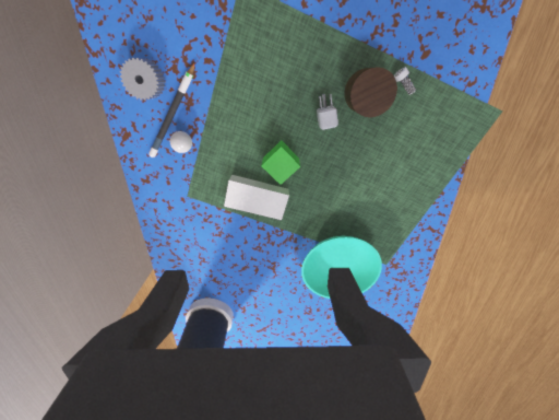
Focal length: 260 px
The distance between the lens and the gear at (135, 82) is 0.309 m.
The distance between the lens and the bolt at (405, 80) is 0.312 m.
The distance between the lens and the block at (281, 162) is 0.337 m.
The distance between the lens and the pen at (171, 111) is 0.336 m.
